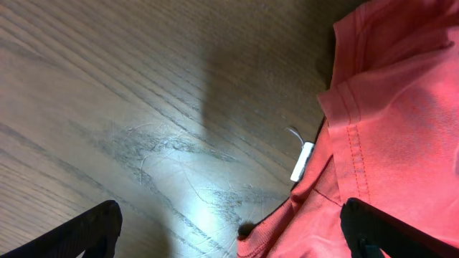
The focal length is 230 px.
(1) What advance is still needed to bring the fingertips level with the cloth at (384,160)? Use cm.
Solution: Something like 5.2 centimeters.
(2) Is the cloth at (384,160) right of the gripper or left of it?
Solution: right
